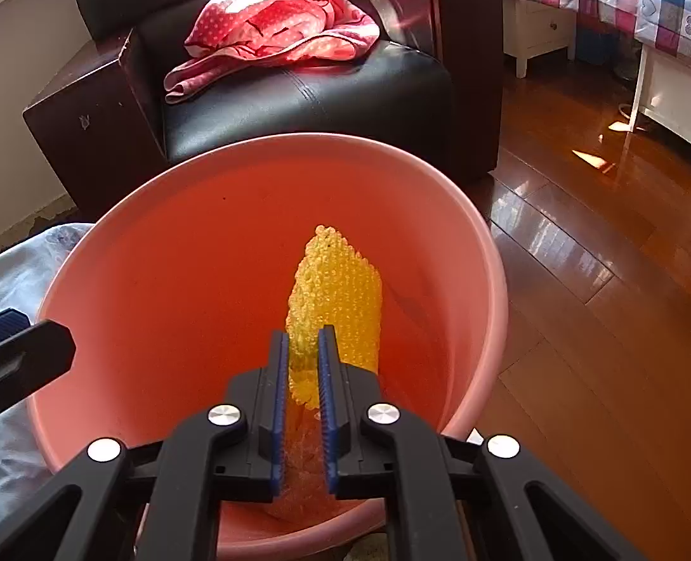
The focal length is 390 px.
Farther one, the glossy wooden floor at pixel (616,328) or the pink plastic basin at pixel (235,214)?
The glossy wooden floor is deeper.
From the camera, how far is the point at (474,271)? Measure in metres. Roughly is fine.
0.16 metres or so.
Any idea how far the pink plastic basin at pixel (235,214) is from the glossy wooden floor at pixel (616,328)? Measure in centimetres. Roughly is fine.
About 74 centimetres, straight-line.
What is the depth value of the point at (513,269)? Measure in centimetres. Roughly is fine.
Somewhere near 76 centimetres.
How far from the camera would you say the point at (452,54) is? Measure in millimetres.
I'd say 653 millimetres.
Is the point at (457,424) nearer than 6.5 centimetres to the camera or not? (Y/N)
N
